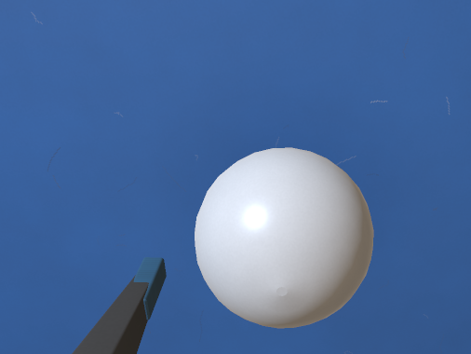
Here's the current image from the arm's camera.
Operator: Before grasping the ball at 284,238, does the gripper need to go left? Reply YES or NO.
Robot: YES
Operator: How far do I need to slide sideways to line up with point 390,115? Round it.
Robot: 3 cm to the right
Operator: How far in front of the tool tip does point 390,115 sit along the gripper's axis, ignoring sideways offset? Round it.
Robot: 6 cm
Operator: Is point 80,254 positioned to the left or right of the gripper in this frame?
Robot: left
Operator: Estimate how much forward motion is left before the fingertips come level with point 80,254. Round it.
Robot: 5 cm
